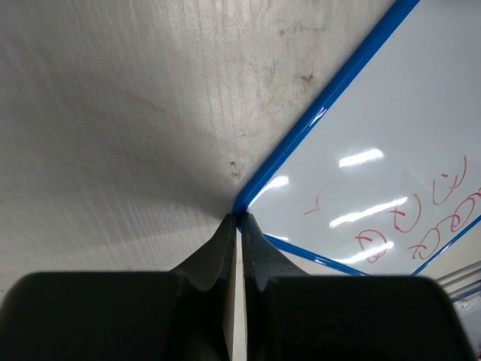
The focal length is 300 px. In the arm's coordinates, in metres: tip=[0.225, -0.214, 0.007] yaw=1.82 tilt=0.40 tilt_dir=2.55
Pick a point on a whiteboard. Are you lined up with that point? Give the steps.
Whiteboard: at (376, 191)
Where the gripper would land: (229, 217)
Error right in the image ≈ 0.091 m
Error up in the image ≈ -0.003 m
Image right, in the arm's axes = (cos(yaw), sin(yaw)) = (cos(1.82), sin(1.82)) = (-0.247, 0.969)
Image up, in the arm's axes = (-sin(yaw), cos(yaw)) = (-0.969, -0.247)
Move = error right · image right + error up · image up = 0.091 · (-0.247, 0.969) + (-0.003) · (-0.969, -0.247) = (-0.020, 0.089) m
Goal = tip + move = (0.225, -0.214) + (-0.020, 0.089) = (0.205, -0.125) m
Length of the move = √((-0.020)² + 0.089²) = 0.091 m
Lined up (within 0.02 m)? 0.091 ≥ 0.02, so no
